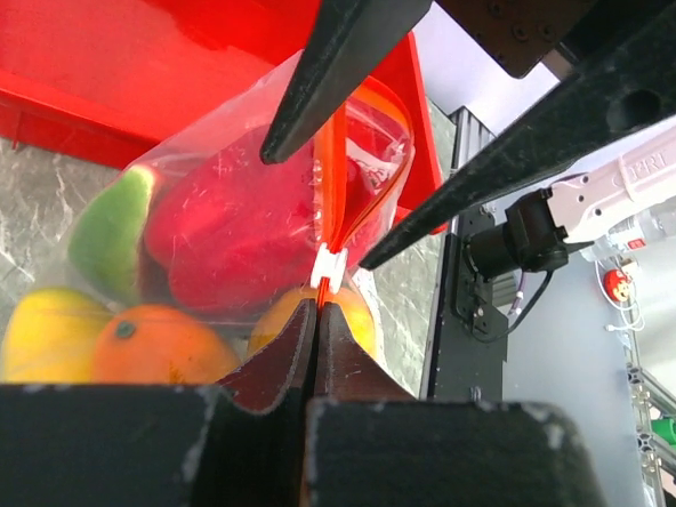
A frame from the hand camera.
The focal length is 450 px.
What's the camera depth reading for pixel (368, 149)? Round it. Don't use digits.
eighteen centimetres
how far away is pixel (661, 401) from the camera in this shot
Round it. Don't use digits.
eighty-three centimetres
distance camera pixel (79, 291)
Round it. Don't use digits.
nineteen centimetres
